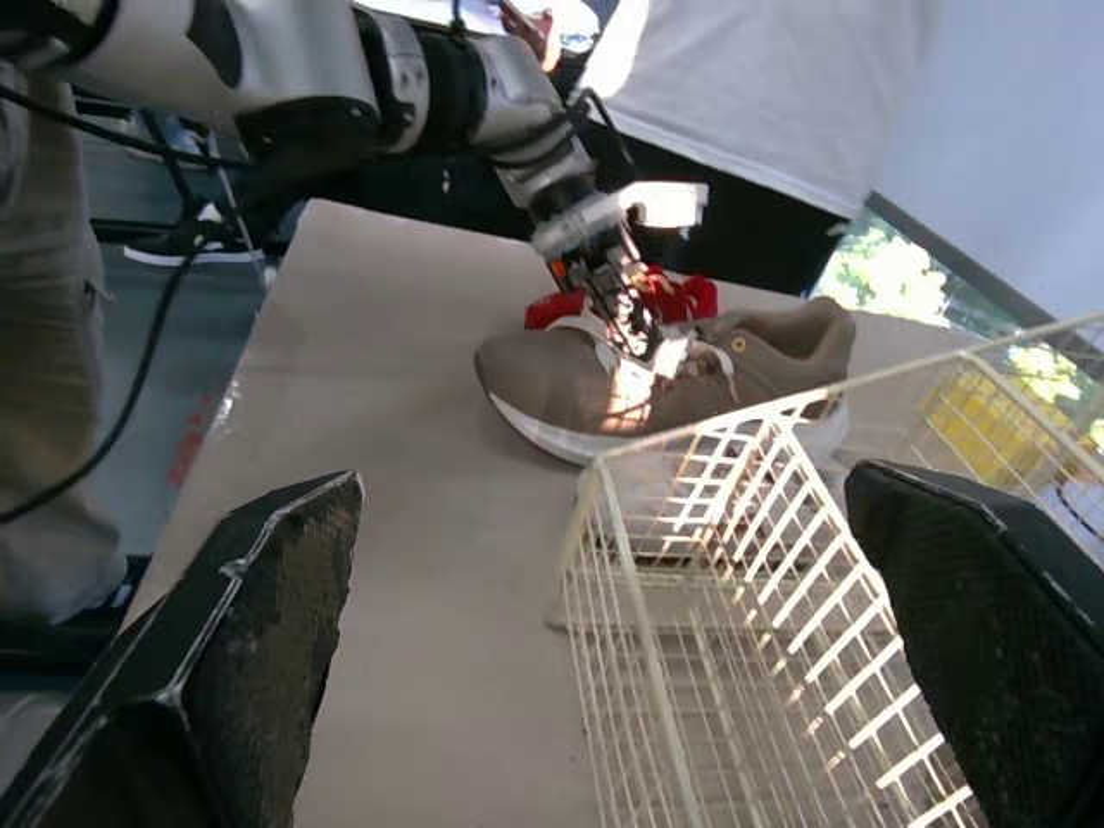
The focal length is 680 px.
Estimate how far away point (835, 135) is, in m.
0.881
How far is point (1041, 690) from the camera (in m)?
0.064
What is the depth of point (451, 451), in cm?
40.2
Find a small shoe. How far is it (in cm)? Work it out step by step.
Position in the image: (558, 383)
Endpoints: (500, 411), (849, 314)
Span in the image = sqrt((849 - 500)^2 + (411 - 314)^2) = 362 px
Physical span: about 22.9 cm
Distance = focal length * physical span / span in the image = 680 * 22.9 / 362 = 43.0 cm
